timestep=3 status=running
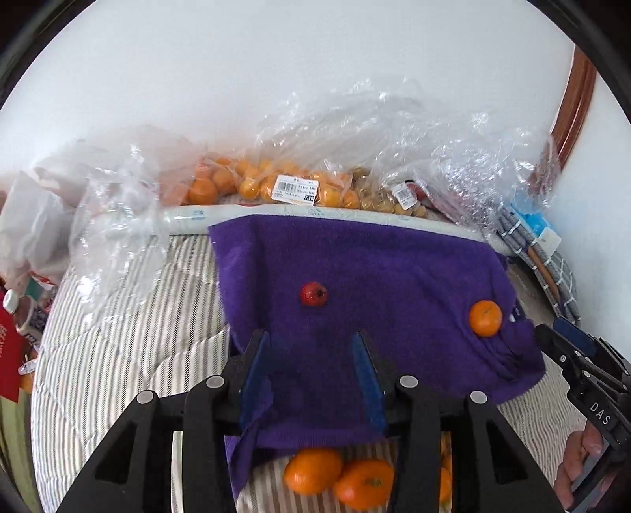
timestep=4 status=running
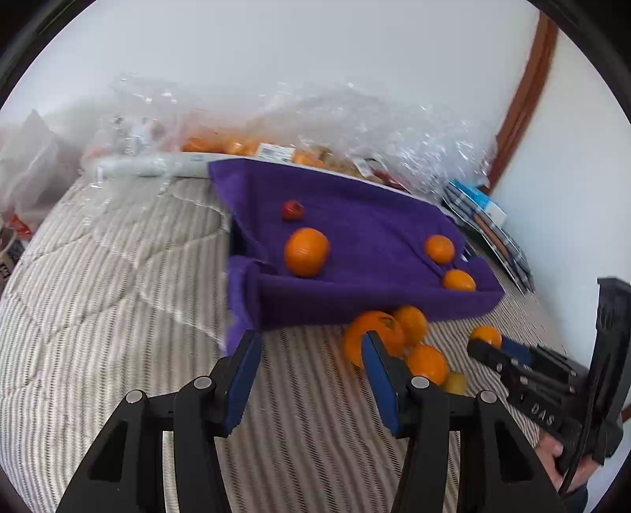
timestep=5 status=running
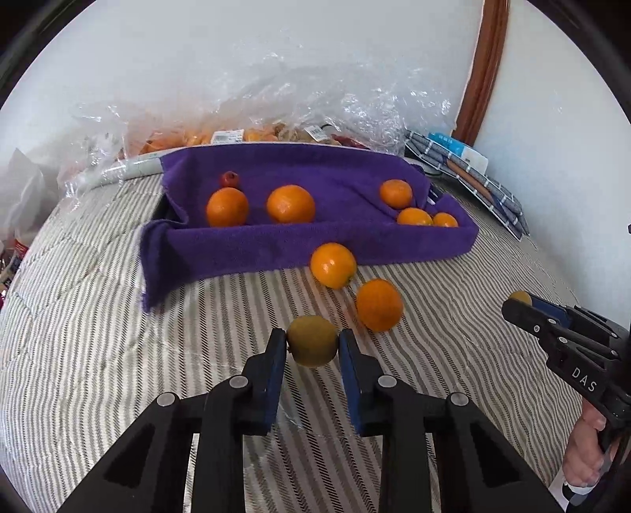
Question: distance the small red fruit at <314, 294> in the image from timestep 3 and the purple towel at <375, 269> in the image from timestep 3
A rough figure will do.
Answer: 3 inches

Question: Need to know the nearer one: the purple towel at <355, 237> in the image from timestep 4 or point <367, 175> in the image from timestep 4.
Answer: the purple towel at <355, 237> in the image from timestep 4

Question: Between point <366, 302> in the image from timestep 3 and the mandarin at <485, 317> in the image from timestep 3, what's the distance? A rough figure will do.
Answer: 5 inches

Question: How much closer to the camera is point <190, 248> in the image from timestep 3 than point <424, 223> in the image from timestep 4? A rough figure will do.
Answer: 4 inches

